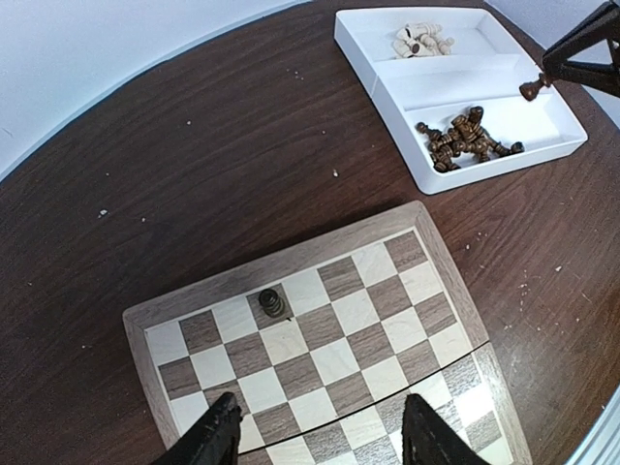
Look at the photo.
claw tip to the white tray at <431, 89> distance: 38.9 centimetres
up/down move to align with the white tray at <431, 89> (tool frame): 11.1 centimetres up
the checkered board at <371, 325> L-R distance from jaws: 3.9 centimetres to the right
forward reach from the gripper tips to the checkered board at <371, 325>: 14.0 centimetres
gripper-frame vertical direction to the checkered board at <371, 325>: down
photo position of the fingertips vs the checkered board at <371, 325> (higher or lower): lower
